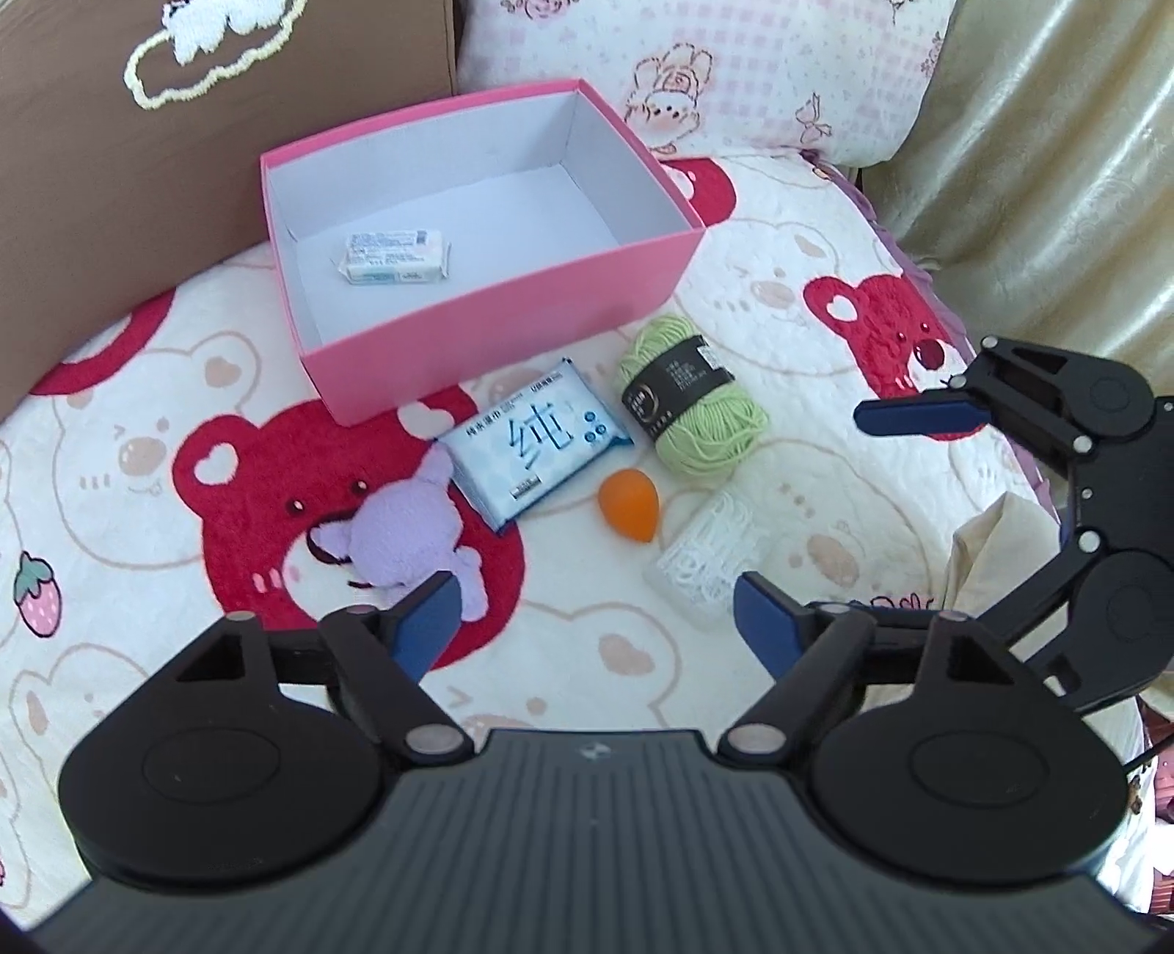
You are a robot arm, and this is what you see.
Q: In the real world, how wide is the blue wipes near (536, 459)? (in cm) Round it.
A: approx. 7 centimeters
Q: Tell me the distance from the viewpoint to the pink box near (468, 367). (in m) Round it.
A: approx. 0.39 meters
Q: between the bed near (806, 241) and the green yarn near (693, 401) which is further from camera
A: the bed
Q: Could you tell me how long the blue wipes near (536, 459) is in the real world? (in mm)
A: approx. 122 millimeters
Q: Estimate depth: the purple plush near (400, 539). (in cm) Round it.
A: approx. 32 centimeters
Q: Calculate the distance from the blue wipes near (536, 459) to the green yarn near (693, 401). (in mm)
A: approx. 115 millimeters
